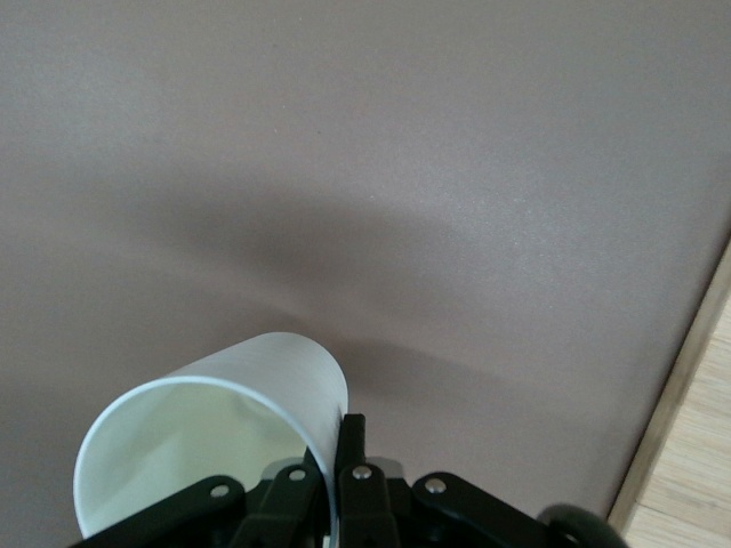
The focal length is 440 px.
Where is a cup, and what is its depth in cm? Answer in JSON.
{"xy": [242, 410], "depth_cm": 19.5}
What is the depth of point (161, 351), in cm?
24.4
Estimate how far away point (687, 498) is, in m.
0.22
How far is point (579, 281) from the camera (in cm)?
22.4
